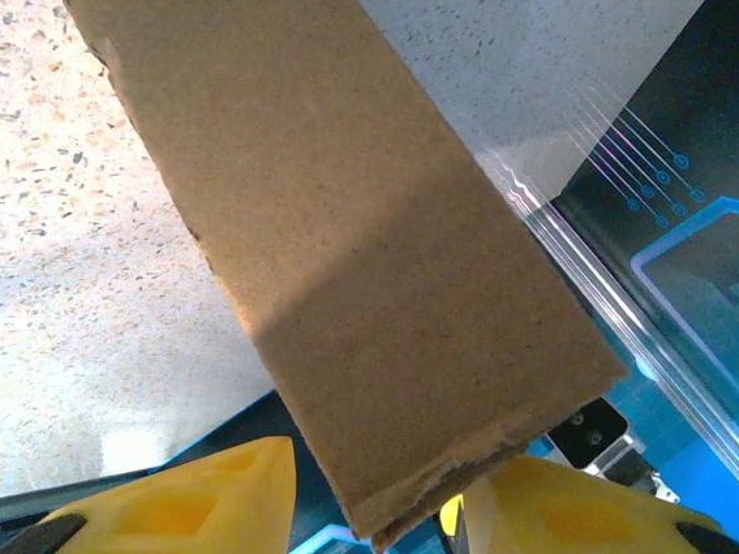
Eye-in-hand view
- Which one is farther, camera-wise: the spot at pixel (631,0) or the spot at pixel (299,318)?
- My answer is the spot at pixel (631,0).
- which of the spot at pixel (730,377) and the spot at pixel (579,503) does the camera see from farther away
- That would be the spot at pixel (730,377).
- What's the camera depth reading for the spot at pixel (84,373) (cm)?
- The spot at pixel (84,373) sits about 30.8cm away.
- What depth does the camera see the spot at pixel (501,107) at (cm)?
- The camera is 35.1cm from the spot at pixel (501,107).
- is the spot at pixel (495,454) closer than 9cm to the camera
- yep
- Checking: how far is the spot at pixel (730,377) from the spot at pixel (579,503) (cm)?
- Estimated: 75.7cm.
